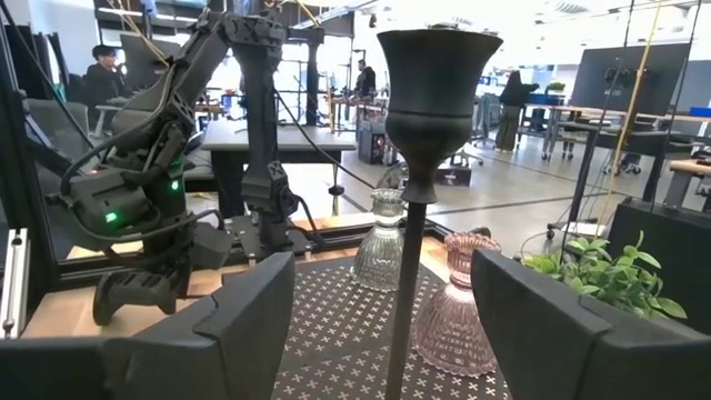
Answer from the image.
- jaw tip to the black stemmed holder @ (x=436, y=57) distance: 2 in
